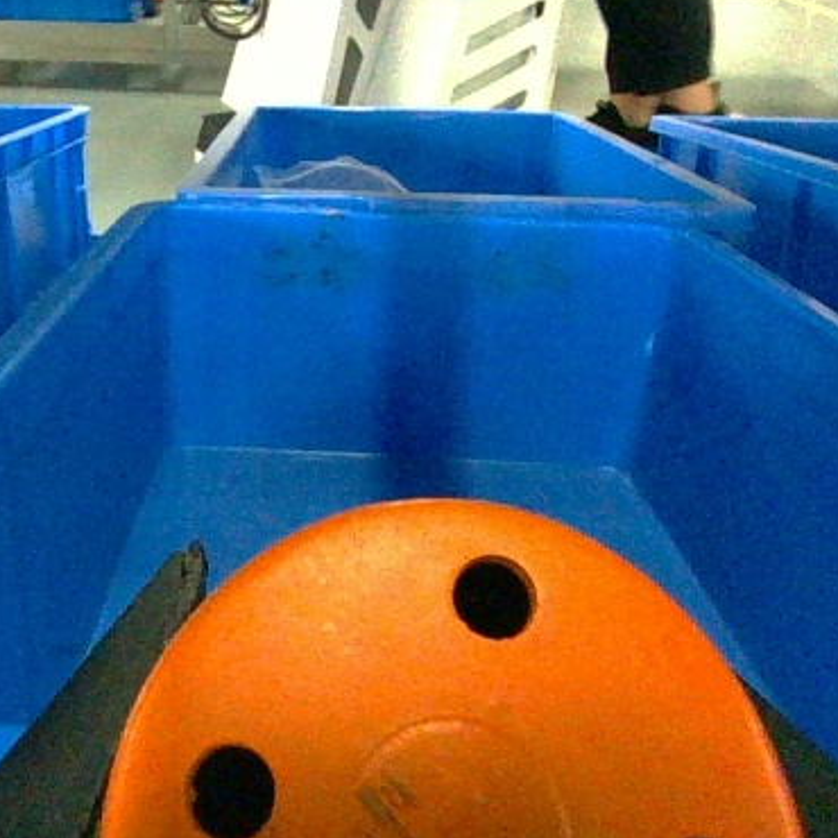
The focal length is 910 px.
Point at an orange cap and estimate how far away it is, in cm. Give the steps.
Position in the image: (454, 714)
Edges: (137, 696), (750, 696)
Size in pixels = 750 - 137 = 613 px
True size ≈ 4.3 cm
Depth = focal length × true size / size in pixels = 910 × 4.3 / 613 = 6.4 cm
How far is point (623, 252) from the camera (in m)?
0.524
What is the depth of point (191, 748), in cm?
6.2
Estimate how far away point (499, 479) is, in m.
0.555
